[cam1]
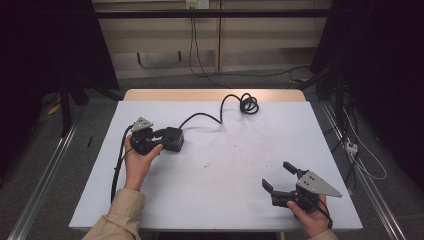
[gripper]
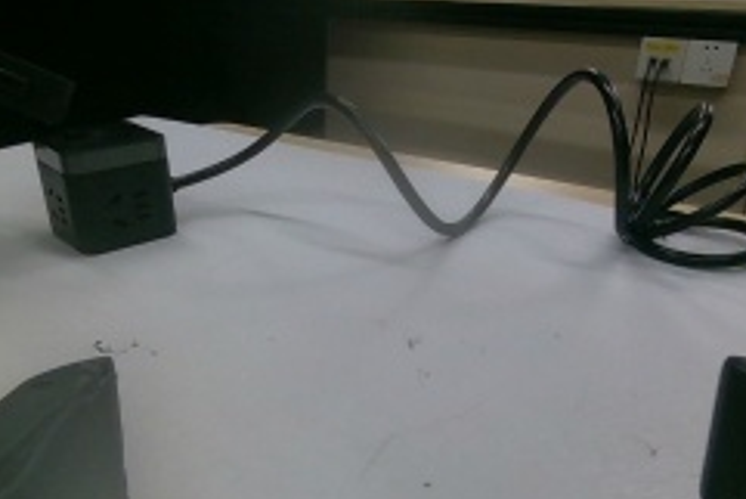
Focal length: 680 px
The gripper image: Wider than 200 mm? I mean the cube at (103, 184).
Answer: No
